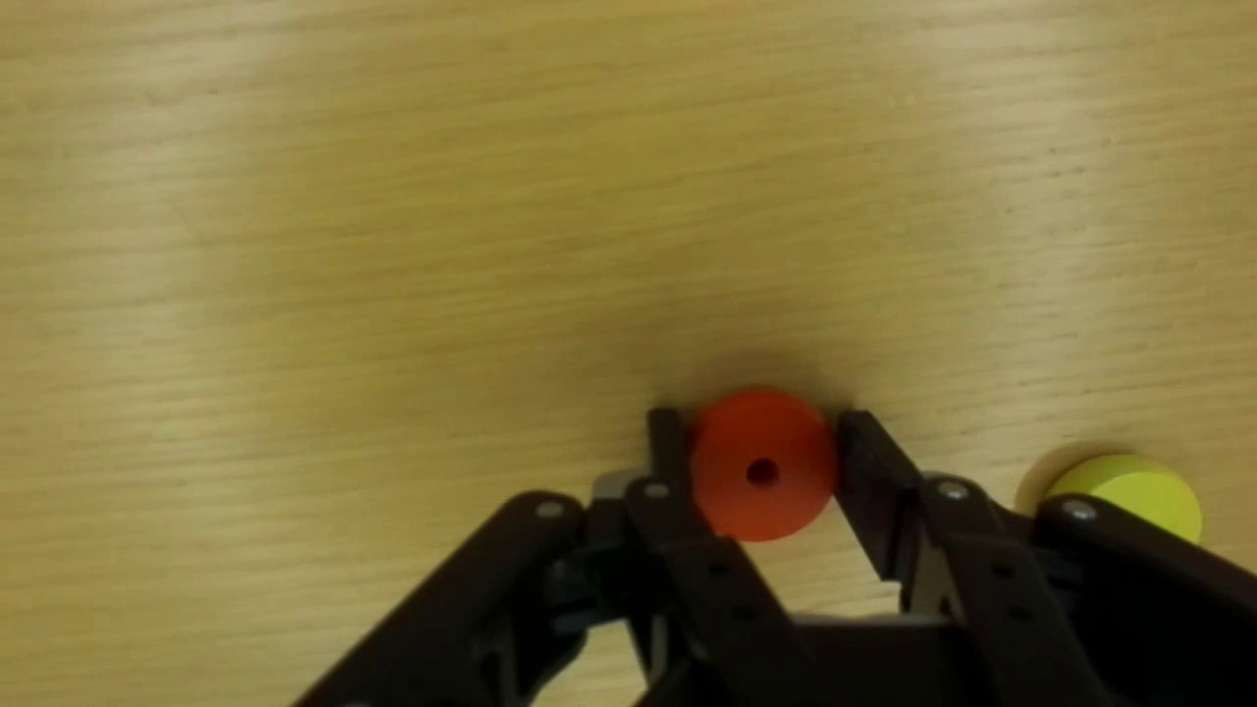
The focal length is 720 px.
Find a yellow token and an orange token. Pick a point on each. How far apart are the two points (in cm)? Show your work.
Yellow token: at (1123, 479), depth: about 17.0 cm
Orange token: at (761, 435), depth: about 15.4 cm
Difference in the image plane: about 8.9 cm
Depth difference = 17.0 - 15.4 = 1.6 cm
Distance = sqrt(difference in the image plane^2 + depth difference^2) = sqrt(8.9^2 + 1.6^2) = 9.0 cm
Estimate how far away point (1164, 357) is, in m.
0.171
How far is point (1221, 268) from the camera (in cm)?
16.5
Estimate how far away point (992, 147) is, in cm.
15.3
